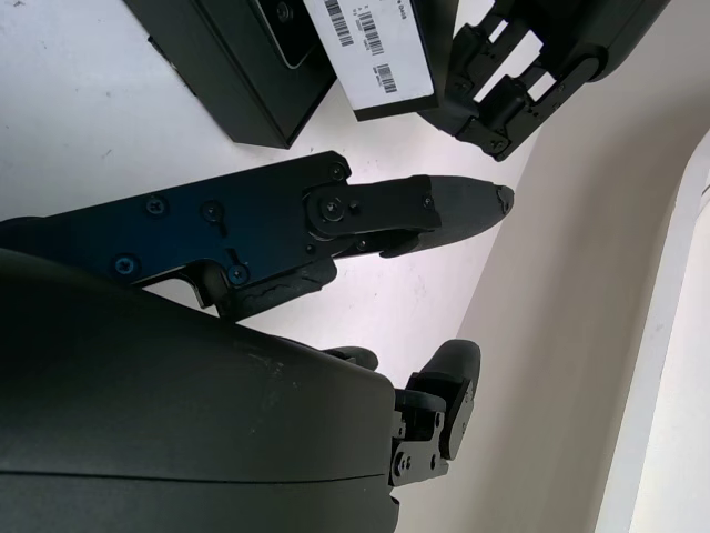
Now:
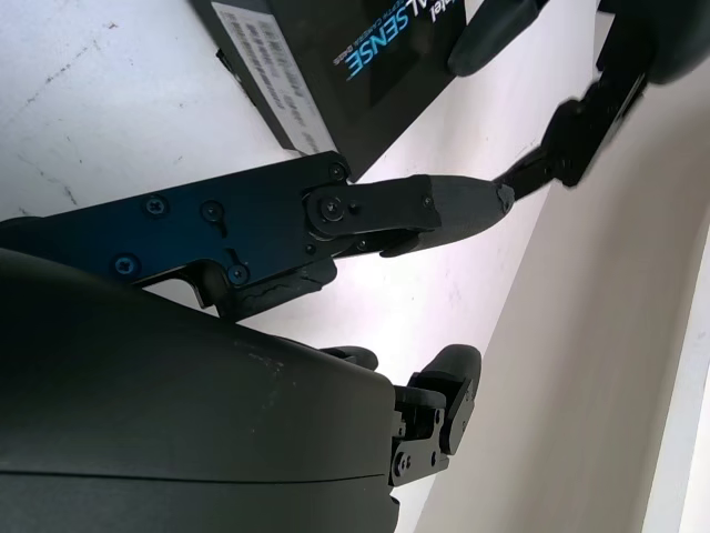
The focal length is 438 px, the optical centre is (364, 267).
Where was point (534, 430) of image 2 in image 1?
[499, 420]
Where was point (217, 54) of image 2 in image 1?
[149, 40]
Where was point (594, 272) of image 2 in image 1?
[560, 266]
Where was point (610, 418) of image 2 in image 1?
[572, 408]
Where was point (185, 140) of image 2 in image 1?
[115, 132]
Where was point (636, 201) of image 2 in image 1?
[603, 196]
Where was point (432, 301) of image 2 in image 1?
[396, 296]
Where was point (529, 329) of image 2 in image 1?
[496, 321]
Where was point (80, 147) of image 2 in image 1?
out of view
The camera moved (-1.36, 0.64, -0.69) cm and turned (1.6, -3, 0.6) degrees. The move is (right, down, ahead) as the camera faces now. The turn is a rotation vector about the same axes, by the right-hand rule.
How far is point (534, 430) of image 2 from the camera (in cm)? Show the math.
In image 1: (499, 420)
Lens distortion: small
With the camera's turn undone = (499, 420) rotated by (-1.6, 3, -0.6) degrees = (528, 435)
Disparity in x = 528 - 534 = -6 px, too small to triangulate
Depth by eye ≈ 77.0 cm
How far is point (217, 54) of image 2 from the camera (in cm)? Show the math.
In image 1: (149, 40)
Lens distortion: small
With the camera's turn undone = (149, 40) rotated by (-1.6, 3, -0.6) degrees = (177, 62)
Disparity in x = 177 - 217 = -40 px
Pixels from centre = 177 - 364 = -187 px
Depth = (focal length × move right - pixels from centre × move ahead) / disparity = (438 × (-1.36) - (-187) × (-0.69)) / (-40) = (-595.68 - 129.03) / (-40) = -724.71 / (-40) = 18.1 cm
